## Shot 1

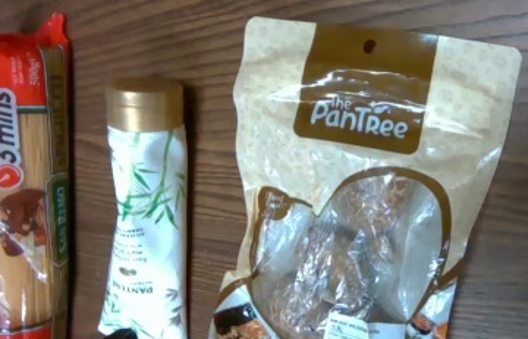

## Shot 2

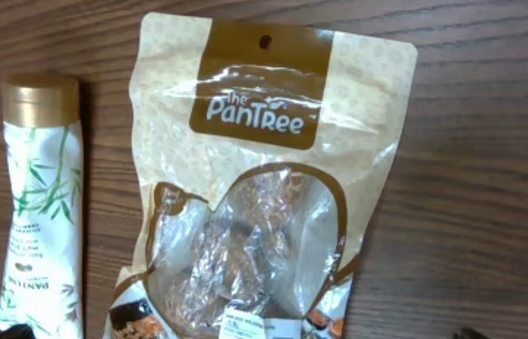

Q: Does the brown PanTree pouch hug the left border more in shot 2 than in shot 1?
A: yes
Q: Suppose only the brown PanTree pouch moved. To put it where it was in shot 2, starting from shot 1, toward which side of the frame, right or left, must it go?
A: left
